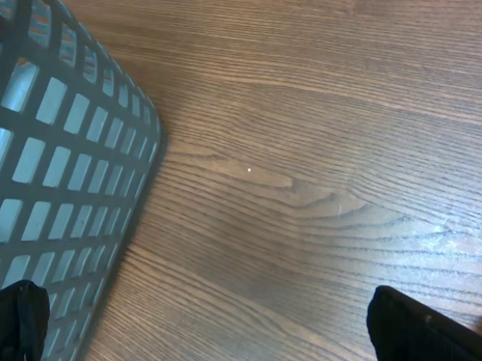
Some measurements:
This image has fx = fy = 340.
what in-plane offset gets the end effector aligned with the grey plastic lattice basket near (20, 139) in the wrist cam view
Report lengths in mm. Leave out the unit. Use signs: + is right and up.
(-97, 14)
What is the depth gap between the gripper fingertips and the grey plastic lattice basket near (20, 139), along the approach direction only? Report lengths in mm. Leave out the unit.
100
